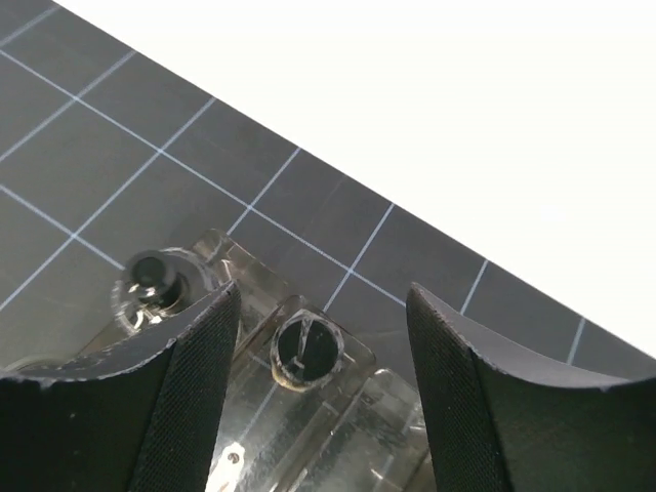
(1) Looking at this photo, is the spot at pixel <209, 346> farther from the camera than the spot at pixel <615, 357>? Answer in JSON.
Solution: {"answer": false}
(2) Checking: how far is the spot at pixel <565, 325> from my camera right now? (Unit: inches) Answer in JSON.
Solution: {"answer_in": 15}
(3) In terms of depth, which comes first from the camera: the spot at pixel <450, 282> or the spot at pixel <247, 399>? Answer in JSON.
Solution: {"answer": "spot at pixel <247, 399>"}
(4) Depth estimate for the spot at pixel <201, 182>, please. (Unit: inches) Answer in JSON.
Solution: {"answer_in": 15}
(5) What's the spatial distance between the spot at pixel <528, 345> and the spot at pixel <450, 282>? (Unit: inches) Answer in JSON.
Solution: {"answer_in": 3}
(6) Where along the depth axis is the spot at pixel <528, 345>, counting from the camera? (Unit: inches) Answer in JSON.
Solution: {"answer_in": 14}
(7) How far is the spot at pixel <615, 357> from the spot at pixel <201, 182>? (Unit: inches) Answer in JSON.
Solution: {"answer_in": 16}
